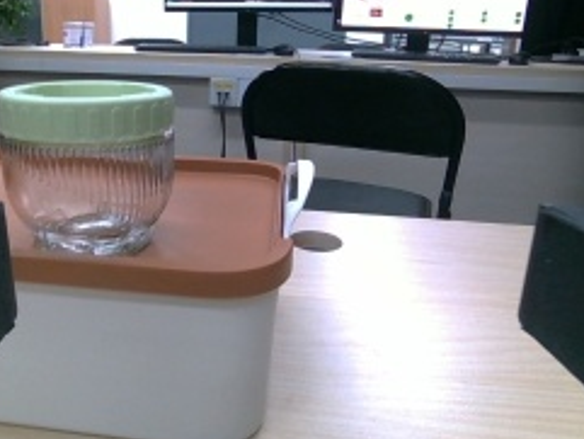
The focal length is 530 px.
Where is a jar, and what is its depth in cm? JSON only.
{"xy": [83, 129], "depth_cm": 20.5}
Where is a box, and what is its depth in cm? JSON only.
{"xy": [129, 360], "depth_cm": 23.2}
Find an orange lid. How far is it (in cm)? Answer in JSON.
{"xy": [202, 224], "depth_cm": 27.4}
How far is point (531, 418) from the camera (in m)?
0.27
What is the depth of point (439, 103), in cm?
94.2
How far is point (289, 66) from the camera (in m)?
0.99
